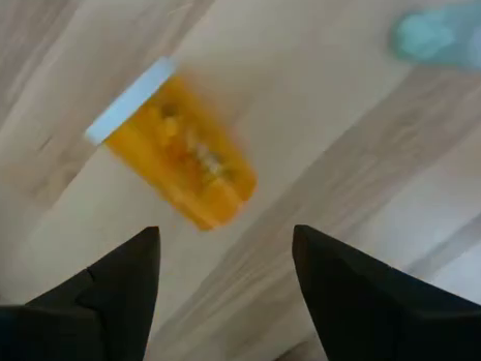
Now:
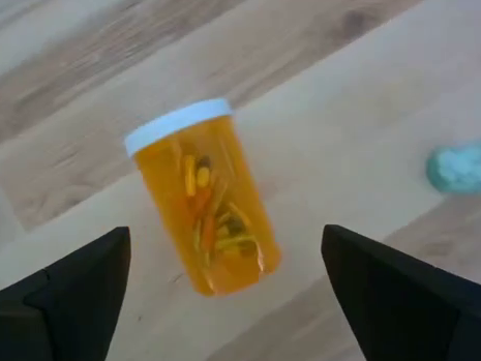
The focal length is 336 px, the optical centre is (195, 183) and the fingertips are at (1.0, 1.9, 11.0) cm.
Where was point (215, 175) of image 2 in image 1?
[181, 121]
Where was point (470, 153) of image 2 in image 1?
[433, 17]
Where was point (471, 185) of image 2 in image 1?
[434, 52]
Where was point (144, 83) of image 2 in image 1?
[79, 50]
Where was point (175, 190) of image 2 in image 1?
[148, 149]
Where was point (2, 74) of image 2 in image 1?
out of view
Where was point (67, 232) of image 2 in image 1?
[78, 200]
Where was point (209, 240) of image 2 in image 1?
[193, 177]
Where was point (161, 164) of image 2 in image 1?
[129, 136]
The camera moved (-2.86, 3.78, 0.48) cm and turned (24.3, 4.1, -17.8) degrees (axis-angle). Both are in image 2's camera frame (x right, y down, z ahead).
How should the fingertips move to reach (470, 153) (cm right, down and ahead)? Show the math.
Match in image 1: (433, 17)
Lens distortion: small
Without the rotation = (433, 17) rotated by (-24.3, -4.1, 17.8) degrees = (399, 239)
Parallax in y = 239 - 153 = 86 px
Pixels from centre = 239 - 183 = 56 px
Depth = (focal length * move down - pixels from centre * move ahead) / parallax = (336 * 3.78 - 56 * 0.48) / 86 = (1270.08 - 26.88) / 86 = 1243.2 / 86 = 14.5 cm
Right of the camera = (x - centre x) * depth / focal length = (470 - 195) * 14.5 / 336 = 11.9 cm
Down from the camera = (y - centre y) * depth / focal length = (153 - 183) * 14.5 / 336 = -1.3 cm
From the fingertips = (right, down, depth) - fingertips = (11.9, -1.3, 14.5) - (1.0, 1.9, 11.0) = (10.9, -3.2, 3.5) cm
If I closed now, would that point be between the fingertips? no
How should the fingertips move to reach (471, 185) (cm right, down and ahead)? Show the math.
Match in image 1: (434, 52)
Lens distortion: small
Without the rotation = (434, 52) rotated by (-24.3, -4.1, 17.8) degrees = (399, 270)
Parallax in y = 270 - 185 = 85 px
Pixels from centre = 270 - 183 = 87 px
Depth = (focal length * move down - pixels from centre * move ahead) / parallax = (336 * 3.78 - 87 * 0.48) / 85 = (1270.08 - 41.76) / 85 = 1228.32 / 85 = 14.5 cm
Right of the camera = (x - centre x) * depth / focal length = (471 - 195) * 14.5 / 336 = 11.9 cm
Down from the camera = (y - centre y) * depth / focal length = (185 - 183) * 14.5 / 336 = 0.1 cm
From the fingertips = (right, down, depth) - fingertips = (11.9, 0.1, 14.5) - (1.0, 1.9, 11.0) = (10.9, -1.8, 3.5) cm
If I closed now, would that point be between the fingertips? no
